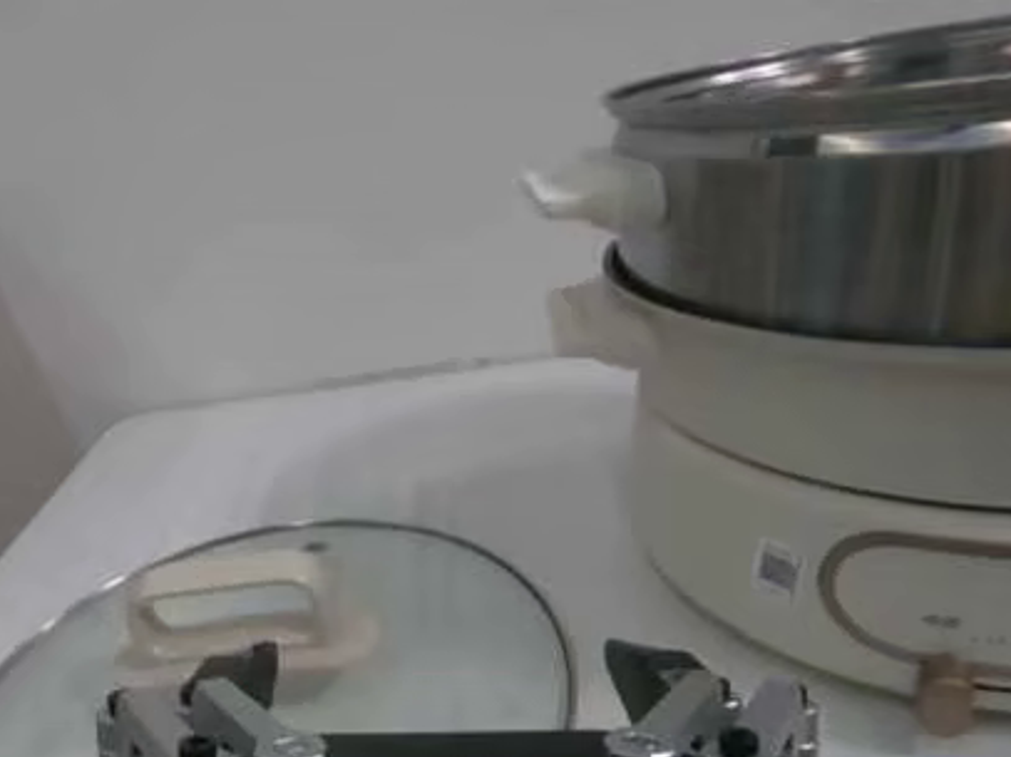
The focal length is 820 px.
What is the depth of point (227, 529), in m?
0.510
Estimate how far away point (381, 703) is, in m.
0.353
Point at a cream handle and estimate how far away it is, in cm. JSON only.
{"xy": [262, 569], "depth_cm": 33.6}
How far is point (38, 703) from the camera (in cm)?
38.0
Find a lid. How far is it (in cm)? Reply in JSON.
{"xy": [418, 631], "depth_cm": 39.0}
